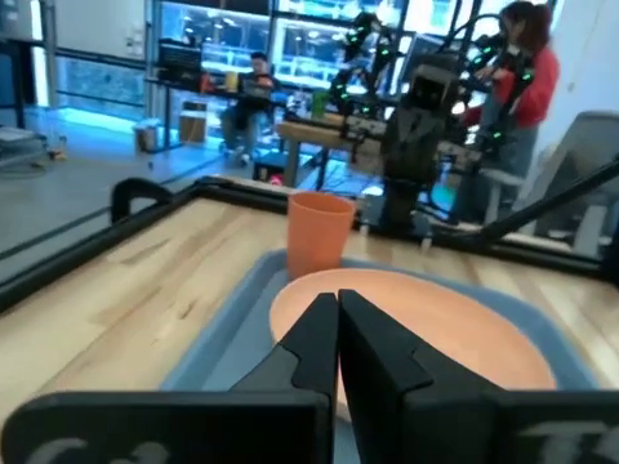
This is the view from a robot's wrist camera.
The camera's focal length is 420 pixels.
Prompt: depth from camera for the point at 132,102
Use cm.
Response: Approximately 458.9 cm.

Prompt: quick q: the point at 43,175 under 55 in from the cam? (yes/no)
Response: No.

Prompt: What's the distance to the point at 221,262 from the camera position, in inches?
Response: Approximately 21.2 in.

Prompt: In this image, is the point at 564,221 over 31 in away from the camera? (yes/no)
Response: Yes.

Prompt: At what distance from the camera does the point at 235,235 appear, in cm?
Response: Approximately 63.0 cm.

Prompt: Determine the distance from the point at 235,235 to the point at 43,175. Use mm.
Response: Approximately 3281 mm.

